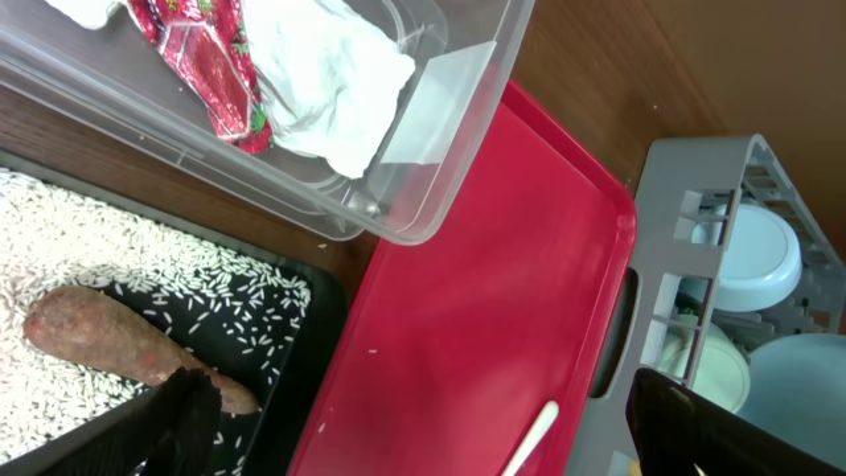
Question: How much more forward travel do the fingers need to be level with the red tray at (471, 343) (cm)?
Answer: 22.1 cm.

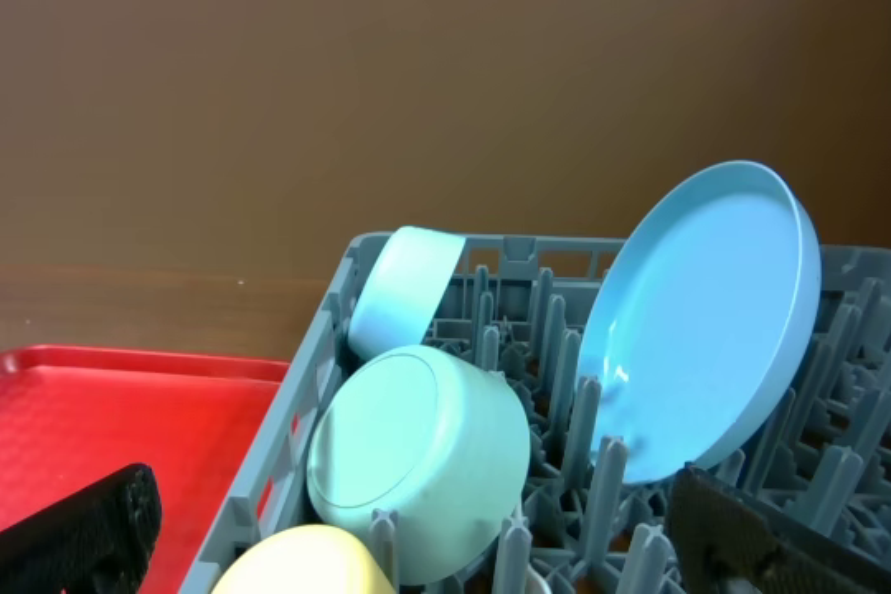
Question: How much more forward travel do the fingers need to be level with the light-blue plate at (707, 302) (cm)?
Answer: 20.0 cm.

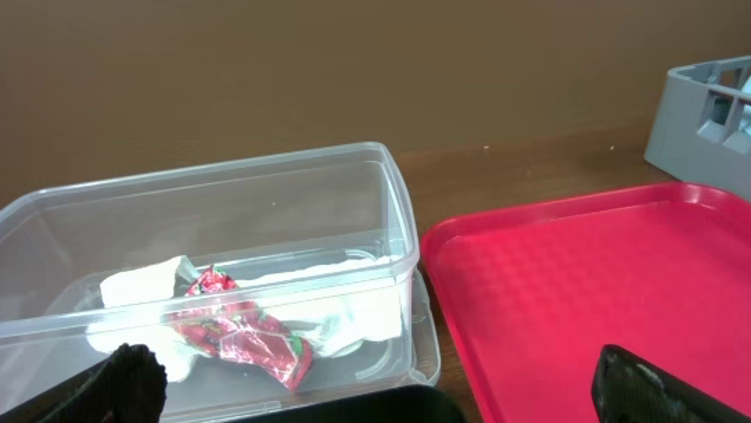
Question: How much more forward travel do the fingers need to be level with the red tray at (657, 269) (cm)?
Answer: 23.0 cm.

